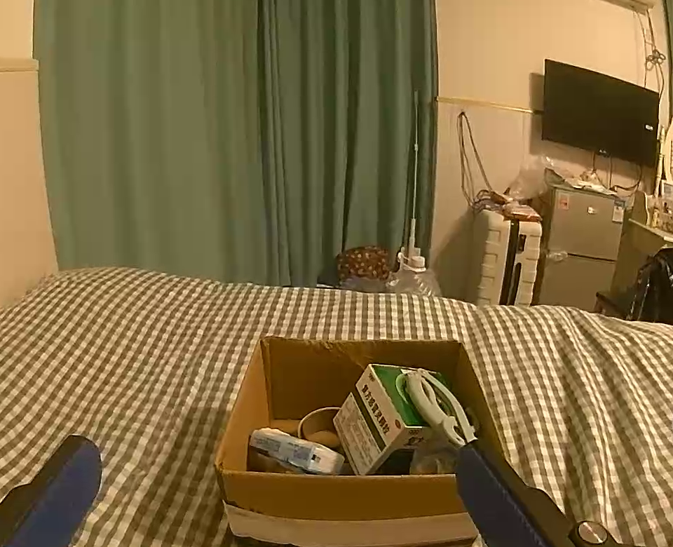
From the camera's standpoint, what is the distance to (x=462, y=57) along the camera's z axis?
2013mm

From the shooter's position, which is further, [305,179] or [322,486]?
[305,179]

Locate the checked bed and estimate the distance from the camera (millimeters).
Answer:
(85, 372), 507 millimeters

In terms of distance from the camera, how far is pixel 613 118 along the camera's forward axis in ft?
6.104

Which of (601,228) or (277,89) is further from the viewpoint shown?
(277,89)

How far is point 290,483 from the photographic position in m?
0.266

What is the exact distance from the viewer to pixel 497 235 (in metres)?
1.796

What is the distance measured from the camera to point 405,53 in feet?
6.909

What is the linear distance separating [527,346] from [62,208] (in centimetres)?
97.9

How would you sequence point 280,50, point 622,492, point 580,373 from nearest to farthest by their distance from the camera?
point 622,492, point 580,373, point 280,50

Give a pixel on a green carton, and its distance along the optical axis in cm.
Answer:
(383, 410), 34.6 cm

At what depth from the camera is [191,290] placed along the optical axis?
76.0 centimetres

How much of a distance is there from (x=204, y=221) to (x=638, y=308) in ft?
5.153

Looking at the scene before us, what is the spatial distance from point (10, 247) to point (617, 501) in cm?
100.6

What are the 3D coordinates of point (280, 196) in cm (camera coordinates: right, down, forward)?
(-30.3, -43.3, 236.8)

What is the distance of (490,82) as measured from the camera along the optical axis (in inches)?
79.47

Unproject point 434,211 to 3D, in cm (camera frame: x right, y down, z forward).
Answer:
(52.8, -33.6, 227.0)

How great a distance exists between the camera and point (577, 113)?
1.903 meters

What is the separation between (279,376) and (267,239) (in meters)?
2.031
